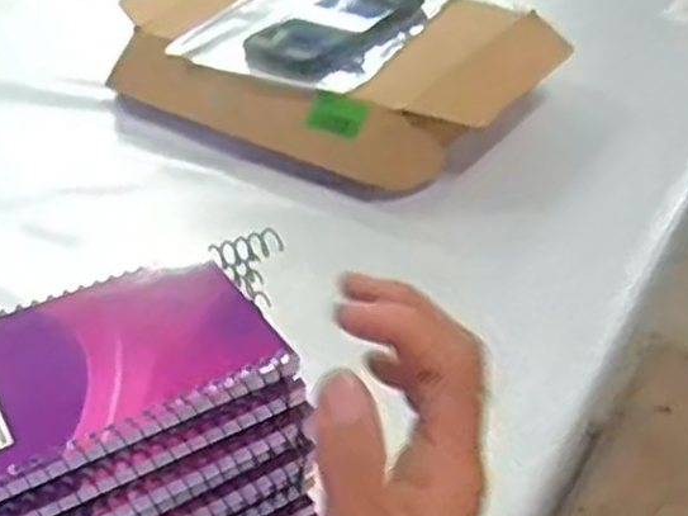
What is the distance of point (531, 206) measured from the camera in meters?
0.742

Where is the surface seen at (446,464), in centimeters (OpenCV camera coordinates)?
(3.1, 6.2, 27.3)

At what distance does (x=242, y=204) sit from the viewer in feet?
2.216

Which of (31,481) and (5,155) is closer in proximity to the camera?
(31,481)

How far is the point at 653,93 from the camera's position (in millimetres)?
988

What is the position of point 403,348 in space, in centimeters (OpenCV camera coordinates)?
(1.8, 2.8, 27.9)

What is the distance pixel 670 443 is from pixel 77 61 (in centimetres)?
95.8

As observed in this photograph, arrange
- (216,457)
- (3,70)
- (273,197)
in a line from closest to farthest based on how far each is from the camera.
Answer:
(216,457) < (273,197) < (3,70)

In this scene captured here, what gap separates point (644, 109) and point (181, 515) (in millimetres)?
808

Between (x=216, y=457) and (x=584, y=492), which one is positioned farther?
(x=584, y=492)

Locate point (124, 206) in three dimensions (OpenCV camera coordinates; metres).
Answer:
(-0.177, -0.042, 0.724)

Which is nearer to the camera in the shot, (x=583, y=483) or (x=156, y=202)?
(x=156, y=202)

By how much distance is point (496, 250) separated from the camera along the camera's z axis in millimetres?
717

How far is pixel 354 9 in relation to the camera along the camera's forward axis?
0.796 metres

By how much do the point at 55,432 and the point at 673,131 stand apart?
0.825 m

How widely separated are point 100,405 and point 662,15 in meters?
0.883

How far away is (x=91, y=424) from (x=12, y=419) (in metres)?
0.027

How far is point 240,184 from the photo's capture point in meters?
0.706

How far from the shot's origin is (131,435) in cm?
28.3

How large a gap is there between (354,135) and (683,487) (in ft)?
2.704

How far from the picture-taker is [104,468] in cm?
28.5

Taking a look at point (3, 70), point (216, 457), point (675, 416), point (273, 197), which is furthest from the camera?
point (675, 416)

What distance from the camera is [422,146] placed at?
69.8cm
